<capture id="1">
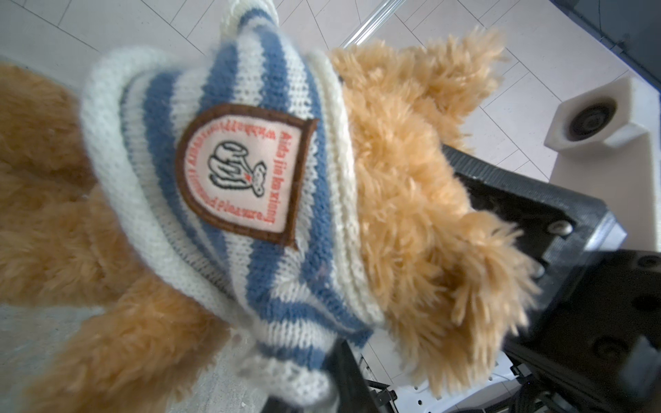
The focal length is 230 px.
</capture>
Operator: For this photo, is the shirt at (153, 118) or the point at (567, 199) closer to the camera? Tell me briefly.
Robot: the shirt at (153, 118)
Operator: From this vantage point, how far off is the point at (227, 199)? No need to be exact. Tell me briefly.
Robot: About 0.06 metres.
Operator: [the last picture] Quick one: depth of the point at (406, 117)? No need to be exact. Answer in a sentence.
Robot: It's 0.07 metres away.
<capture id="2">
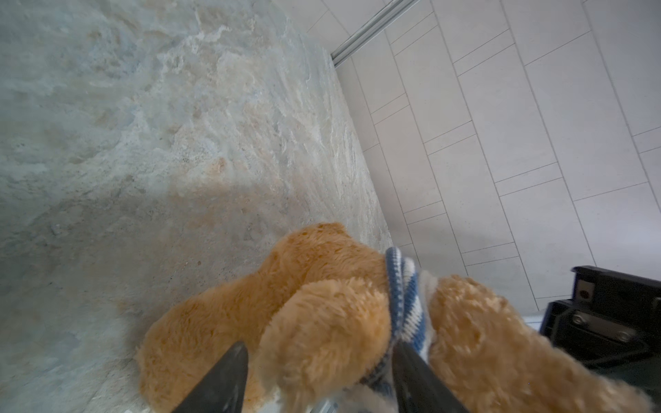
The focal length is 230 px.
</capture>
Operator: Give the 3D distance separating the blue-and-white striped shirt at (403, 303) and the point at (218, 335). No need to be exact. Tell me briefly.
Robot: Close to 0.12 metres.
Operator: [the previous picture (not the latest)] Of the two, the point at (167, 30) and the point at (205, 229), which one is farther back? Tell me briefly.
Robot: Probably the point at (167, 30).
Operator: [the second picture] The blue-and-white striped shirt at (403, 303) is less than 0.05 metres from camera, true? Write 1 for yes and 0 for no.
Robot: 0
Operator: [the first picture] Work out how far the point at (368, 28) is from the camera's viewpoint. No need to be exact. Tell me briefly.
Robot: 0.74 metres, roughly.
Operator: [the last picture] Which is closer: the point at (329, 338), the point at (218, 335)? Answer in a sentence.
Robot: Pretty sure it's the point at (329, 338).
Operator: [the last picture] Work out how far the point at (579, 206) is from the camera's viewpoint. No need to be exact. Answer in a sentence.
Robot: That's 0.56 metres.
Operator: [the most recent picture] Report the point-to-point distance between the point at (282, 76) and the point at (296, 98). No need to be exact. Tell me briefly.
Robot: About 0.05 metres apart.
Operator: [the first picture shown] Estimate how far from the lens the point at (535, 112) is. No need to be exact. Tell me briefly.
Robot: Somewhere near 0.59 metres.
